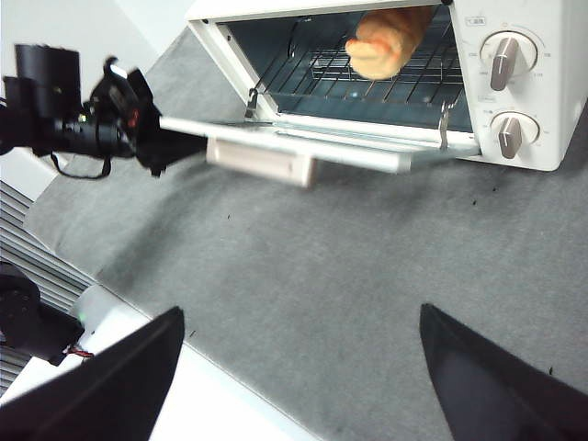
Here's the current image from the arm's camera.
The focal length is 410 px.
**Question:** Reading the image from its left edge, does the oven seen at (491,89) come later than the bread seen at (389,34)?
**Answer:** yes

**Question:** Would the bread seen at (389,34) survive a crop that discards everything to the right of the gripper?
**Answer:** no

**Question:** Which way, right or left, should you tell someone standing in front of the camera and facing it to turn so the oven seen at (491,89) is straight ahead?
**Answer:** left

